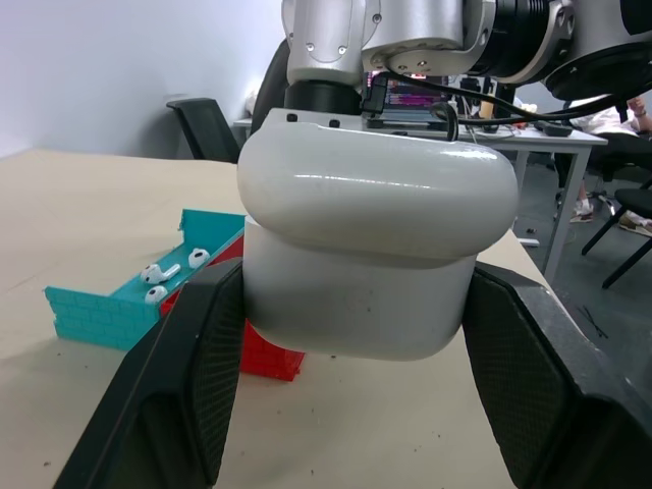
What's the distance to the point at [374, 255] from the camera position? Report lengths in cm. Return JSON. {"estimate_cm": 8.0}
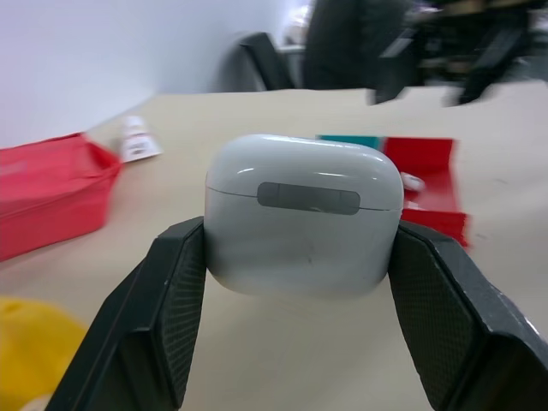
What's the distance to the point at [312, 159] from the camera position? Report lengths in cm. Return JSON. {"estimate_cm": 8.1}
